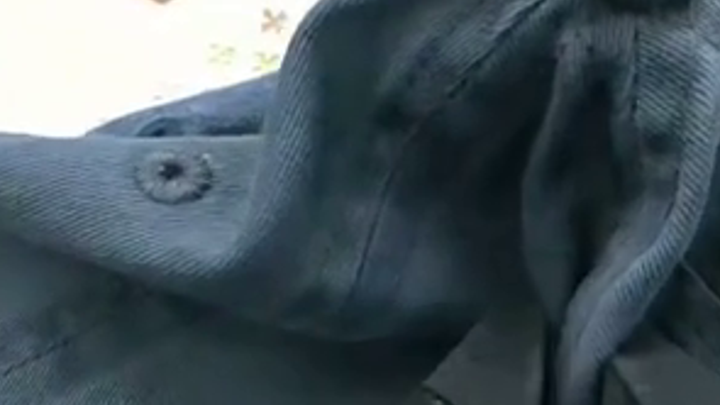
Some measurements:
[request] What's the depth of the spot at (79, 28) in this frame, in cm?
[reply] 34.9 centimeters
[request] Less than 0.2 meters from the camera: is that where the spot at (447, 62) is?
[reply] yes
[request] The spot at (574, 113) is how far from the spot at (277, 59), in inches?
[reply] 10.5 inches
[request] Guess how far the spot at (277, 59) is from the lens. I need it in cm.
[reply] 35.1 centimeters
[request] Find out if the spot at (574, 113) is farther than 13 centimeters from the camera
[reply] no
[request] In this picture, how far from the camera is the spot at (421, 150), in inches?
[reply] 4.2 inches
